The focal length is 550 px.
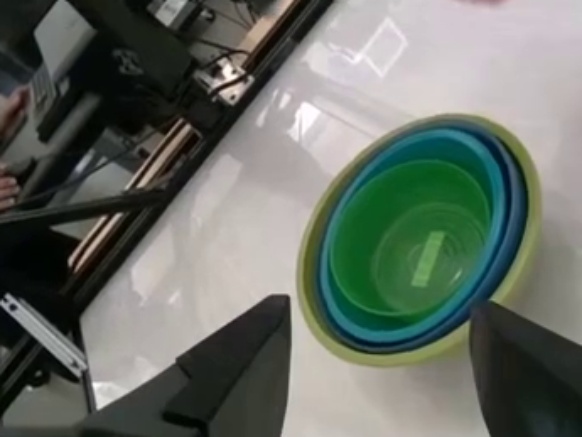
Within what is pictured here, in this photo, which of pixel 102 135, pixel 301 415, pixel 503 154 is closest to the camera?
pixel 503 154

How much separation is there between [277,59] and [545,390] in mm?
777

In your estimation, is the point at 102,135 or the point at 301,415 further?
the point at 102,135

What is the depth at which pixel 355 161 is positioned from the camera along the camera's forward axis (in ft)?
1.410

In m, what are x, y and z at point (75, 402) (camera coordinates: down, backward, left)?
(0.236, -0.714, 0.275)

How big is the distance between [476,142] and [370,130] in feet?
0.785

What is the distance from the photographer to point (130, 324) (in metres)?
0.727

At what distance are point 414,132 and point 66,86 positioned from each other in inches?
32.99

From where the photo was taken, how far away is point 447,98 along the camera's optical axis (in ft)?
1.680

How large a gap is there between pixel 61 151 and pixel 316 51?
1.759ft

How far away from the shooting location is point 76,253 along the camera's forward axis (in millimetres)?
849

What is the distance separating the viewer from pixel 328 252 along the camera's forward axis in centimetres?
39.8

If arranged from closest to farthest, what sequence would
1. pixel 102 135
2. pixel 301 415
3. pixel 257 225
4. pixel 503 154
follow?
pixel 503 154 → pixel 301 415 → pixel 257 225 → pixel 102 135

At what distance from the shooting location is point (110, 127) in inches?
41.24

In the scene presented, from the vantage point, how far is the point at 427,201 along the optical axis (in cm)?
39.8

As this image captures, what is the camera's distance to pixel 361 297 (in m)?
0.376

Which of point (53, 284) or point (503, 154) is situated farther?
point (53, 284)

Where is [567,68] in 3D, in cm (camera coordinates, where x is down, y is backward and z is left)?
(-12.0, -42.3, -22.2)

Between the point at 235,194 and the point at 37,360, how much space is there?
1.245ft

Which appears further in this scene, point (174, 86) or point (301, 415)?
point (174, 86)

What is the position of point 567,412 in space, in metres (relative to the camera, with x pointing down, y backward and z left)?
(0.025, -0.068, -0.036)

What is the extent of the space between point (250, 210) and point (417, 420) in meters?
0.358

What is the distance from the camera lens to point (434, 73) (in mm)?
544
